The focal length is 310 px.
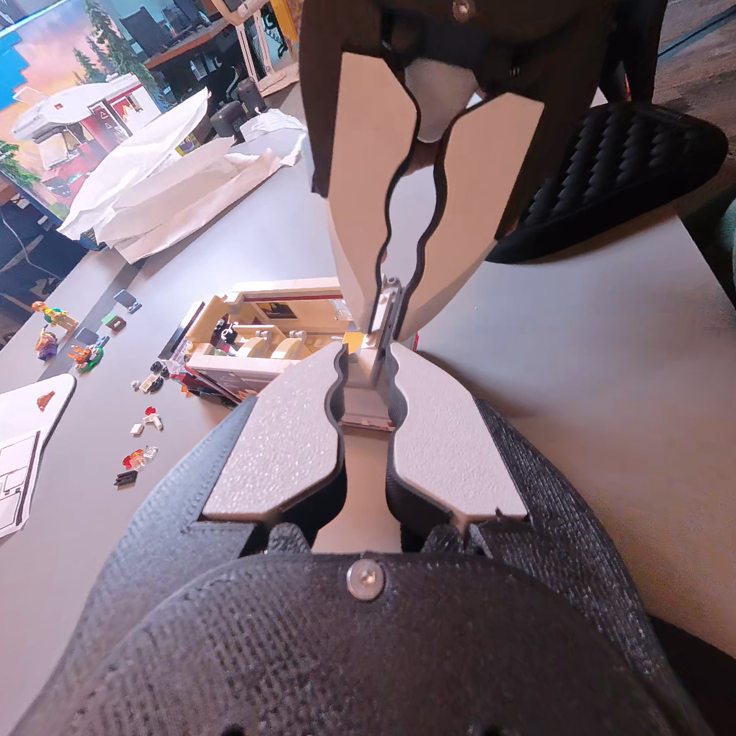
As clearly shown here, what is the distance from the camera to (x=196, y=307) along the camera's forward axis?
0.22 meters

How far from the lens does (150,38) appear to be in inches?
105.83

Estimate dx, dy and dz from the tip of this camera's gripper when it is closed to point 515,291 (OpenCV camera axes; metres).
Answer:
(0.103, -0.044, 0.069)

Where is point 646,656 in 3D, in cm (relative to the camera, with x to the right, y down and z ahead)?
(4.1, 4.2, 4.5)

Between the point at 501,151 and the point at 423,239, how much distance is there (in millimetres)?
36

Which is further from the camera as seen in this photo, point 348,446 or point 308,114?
point 348,446

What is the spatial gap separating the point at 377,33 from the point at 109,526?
0.31 m

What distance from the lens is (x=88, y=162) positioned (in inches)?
18.64

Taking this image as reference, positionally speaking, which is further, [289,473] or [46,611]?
[46,611]

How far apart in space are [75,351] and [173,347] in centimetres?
26.7

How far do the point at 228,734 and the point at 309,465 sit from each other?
42 millimetres

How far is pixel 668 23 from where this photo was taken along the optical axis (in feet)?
5.84

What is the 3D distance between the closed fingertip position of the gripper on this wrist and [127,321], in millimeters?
362

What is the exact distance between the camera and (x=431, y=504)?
2.60 inches

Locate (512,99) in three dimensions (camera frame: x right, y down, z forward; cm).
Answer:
(4.5, -8.5, 9.7)

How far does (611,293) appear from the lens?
19.0 cm

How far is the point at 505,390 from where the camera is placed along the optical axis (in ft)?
0.59

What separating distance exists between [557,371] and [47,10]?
0.73m

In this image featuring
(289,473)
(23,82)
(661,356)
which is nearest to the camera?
(289,473)

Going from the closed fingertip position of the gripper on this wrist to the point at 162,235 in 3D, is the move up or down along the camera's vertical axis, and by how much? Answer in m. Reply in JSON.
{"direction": "up", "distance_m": 0.170}

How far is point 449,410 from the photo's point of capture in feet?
0.30

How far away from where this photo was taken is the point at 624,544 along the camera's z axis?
0.424 feet

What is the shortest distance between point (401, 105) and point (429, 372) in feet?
0.28

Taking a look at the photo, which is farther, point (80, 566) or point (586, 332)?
point (80, 566)

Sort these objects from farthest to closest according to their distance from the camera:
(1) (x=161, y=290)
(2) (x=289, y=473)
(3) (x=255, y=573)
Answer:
(1) (x=161, y=290) > (2) (x=289, y=473) > (3) (x=255, y=573)

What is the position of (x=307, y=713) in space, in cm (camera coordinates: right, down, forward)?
(-0.7, 4.2, 3.8)

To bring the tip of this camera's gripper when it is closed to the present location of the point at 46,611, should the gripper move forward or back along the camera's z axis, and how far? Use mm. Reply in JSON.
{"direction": "forward", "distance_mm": 52}
